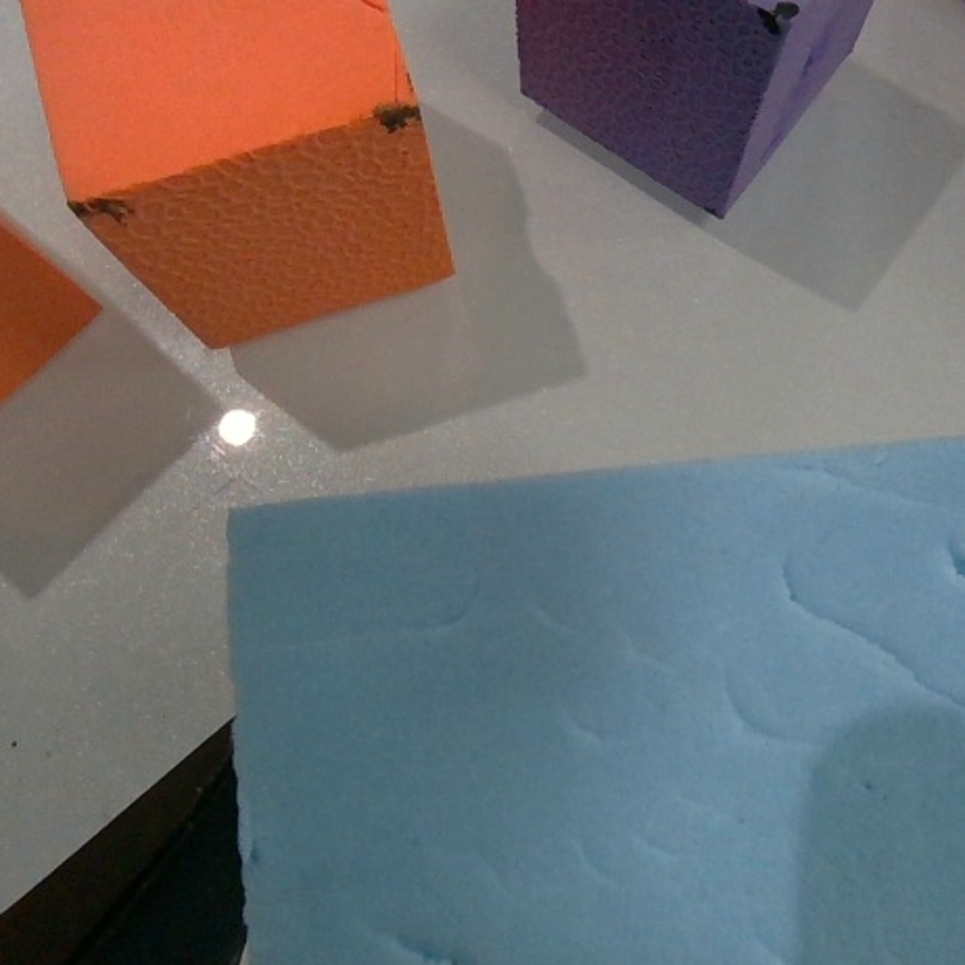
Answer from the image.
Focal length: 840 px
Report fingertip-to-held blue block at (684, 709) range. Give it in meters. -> 0.039 meters
